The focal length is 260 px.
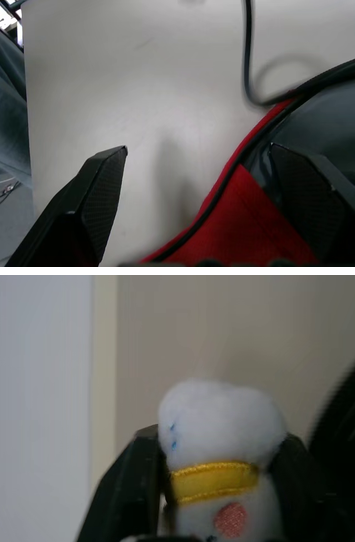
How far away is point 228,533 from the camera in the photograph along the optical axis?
69mm

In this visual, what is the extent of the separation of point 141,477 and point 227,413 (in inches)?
1.14

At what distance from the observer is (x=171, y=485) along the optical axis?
75 millimetres

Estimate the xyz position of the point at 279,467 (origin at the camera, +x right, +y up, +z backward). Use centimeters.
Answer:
(2.9, -1.7, -7.2)

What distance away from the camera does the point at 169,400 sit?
0.082 m

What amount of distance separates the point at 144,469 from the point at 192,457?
0.044 feet

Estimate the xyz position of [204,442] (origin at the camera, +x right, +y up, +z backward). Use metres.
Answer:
(0.007, -0.009, -0.071)

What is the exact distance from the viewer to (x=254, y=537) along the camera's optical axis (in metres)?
0.069

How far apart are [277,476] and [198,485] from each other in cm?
2.3

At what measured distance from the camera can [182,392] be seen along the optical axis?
0.270 ft

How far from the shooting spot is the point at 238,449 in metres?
0.071

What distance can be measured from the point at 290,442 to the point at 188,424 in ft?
0.107

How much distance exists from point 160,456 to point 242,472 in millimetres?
25

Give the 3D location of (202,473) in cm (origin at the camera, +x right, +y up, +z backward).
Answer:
(0.7, -1.7, -7.0)

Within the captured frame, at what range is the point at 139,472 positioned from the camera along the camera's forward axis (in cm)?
6.6

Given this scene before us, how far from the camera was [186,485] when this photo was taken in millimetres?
71

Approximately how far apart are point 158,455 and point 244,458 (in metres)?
0.025

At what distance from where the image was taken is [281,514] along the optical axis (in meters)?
0.071
